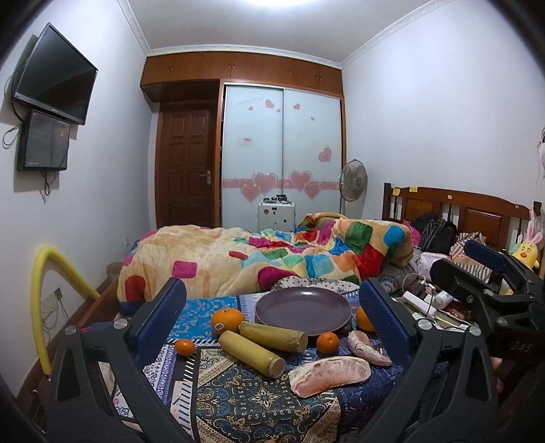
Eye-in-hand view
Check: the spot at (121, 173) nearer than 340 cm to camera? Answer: yep
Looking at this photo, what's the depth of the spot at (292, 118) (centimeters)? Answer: Approximately 225.3 cm.
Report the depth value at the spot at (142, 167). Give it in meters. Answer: I'd say 2.272 m.
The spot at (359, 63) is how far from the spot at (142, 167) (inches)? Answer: ~118.6 in
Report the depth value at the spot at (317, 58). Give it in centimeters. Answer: 210.4 cm or so.
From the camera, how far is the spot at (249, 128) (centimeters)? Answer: Roughly 218.8 cm.
